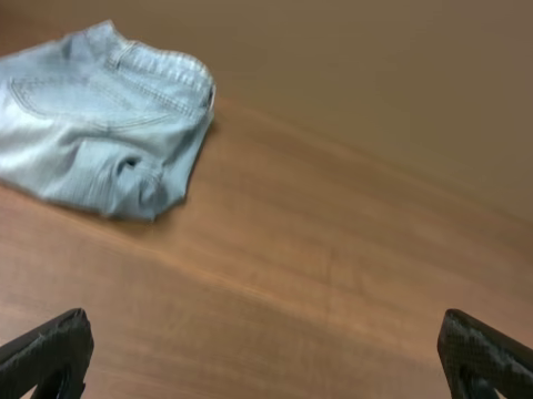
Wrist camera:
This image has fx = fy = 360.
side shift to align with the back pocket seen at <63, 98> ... left 0.210 meters
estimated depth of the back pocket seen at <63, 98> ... 0.368 meters
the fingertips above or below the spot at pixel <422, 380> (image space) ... above
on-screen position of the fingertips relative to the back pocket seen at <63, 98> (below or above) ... below
